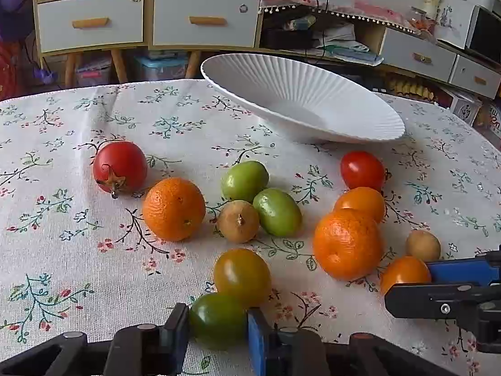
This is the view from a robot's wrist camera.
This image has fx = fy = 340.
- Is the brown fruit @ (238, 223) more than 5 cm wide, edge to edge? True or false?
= False.
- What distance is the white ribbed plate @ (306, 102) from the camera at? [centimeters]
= 35
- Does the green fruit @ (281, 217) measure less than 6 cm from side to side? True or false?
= True.
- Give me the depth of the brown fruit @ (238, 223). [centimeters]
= 19
